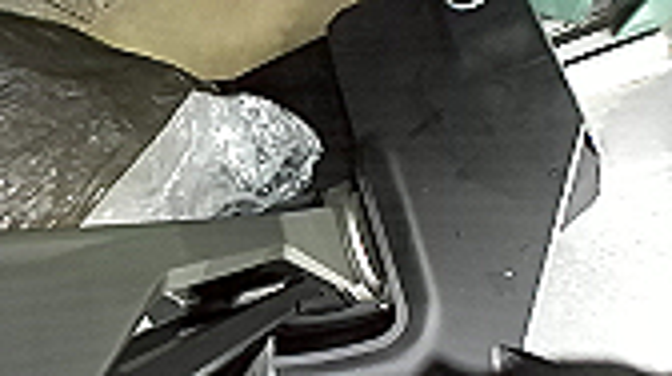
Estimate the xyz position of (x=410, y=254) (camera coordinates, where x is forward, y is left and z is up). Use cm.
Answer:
(37.5, -7.8, -6.9)

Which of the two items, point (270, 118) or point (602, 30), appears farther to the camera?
point (602, 30)

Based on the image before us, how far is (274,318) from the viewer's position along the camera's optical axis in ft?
0.733

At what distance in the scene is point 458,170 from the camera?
0.377 m

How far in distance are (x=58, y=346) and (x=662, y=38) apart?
72.8 centimetres

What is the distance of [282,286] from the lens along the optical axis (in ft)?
0.914

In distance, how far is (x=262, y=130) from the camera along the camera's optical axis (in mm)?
364

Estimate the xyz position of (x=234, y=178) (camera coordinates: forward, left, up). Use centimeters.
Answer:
(33.5, 9.4, 0.9)

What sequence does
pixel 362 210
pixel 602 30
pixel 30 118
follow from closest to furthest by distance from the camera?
1. pixel 30 118
2. pixel 362 210
3. pixel 602 30

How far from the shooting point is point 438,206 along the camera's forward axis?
14.81 inches

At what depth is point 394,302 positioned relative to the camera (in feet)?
1.158

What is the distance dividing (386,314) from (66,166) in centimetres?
30.5

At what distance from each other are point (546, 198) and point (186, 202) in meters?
0.326

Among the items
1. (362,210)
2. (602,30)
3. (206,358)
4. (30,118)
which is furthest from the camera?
(602,30)

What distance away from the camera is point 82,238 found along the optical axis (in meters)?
0.123

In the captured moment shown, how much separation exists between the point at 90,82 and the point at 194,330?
0.697ft

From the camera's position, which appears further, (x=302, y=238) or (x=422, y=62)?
(x=422, y=62)

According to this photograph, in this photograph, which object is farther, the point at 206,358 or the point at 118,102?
the point at 118,102

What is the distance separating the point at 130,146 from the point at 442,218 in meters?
0.290

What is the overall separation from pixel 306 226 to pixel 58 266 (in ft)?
0.570

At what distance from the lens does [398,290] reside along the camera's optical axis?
349 millimetres

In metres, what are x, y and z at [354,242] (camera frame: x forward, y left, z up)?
(0.310, -0.016, -0.046)

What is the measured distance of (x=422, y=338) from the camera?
0.354m
